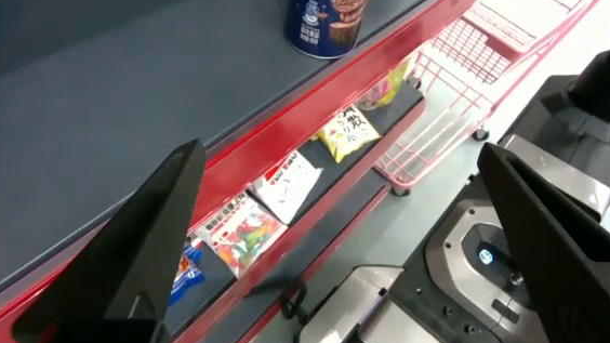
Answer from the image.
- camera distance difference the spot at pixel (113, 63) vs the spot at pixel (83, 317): 204 mm
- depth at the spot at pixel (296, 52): 304 mm
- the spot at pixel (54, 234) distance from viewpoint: 202 mm
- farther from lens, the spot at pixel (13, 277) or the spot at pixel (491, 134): the spot at pixel (491, 134)
